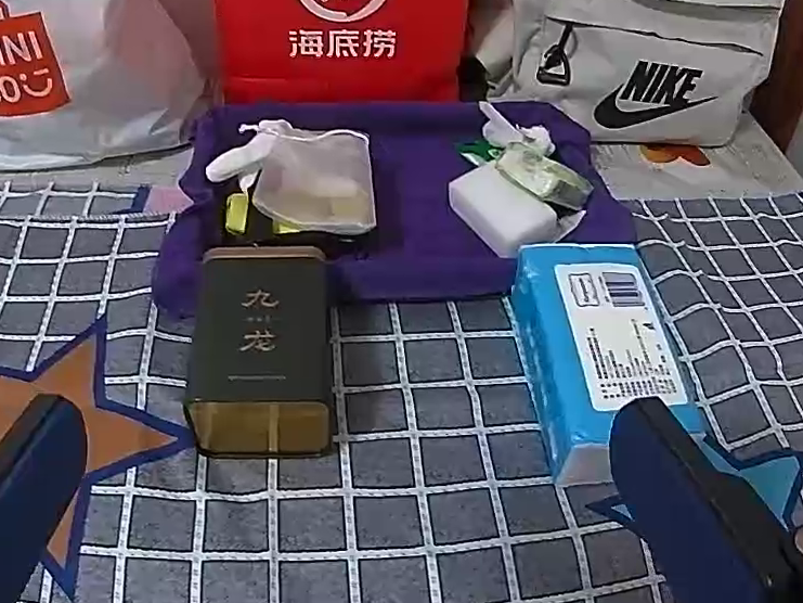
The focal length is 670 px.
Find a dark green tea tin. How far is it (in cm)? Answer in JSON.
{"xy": [262, 354], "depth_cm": 36.1}
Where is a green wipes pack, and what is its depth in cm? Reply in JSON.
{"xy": [539, 175], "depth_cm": 49.5}
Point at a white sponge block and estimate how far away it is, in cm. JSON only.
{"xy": [501, 213], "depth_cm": 50.5}
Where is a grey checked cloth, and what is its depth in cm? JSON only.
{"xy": [425, 560], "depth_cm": 33.0}
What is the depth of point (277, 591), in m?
0.313
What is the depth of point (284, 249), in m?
0.428
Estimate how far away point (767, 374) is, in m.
0.417
